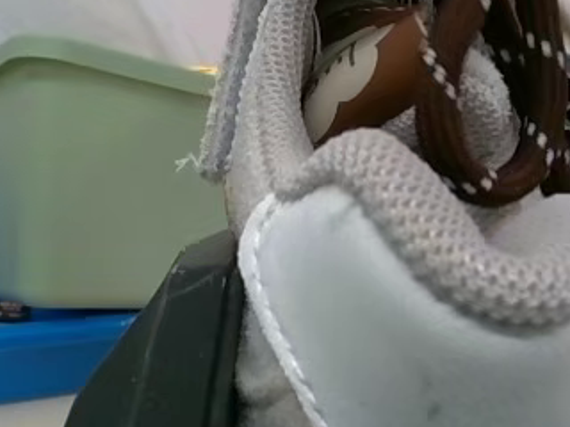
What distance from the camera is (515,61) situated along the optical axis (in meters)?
0.069

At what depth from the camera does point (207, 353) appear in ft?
0.213

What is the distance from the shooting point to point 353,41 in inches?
3.05

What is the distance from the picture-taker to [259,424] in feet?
0.207

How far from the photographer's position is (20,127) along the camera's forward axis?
41.1cm

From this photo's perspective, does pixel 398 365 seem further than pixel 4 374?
No

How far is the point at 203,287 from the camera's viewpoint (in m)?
0.074

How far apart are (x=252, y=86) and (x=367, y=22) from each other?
0.015 metres

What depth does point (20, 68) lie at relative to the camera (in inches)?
16.25

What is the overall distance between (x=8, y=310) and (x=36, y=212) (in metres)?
0.110

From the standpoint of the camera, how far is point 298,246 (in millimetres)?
61

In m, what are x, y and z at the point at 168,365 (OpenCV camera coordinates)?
(-0.010, 0.014, 0.064)

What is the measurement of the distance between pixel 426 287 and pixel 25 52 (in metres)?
0.398

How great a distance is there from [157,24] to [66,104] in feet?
0.736

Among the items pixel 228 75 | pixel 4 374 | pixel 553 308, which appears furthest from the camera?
pixel 4 374

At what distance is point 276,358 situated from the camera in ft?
0.207

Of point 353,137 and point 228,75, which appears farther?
point 228,75

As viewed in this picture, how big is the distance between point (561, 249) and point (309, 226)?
0.86 inches

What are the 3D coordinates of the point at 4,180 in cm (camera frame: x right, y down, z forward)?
(-16.5, -2.0, 41.9)

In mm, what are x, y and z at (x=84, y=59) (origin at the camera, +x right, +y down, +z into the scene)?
(-117, -90, 415)

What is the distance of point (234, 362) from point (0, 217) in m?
0.395

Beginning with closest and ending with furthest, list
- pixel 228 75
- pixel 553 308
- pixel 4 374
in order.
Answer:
pixel 553 308, pixel 228 75, pixel 4 374
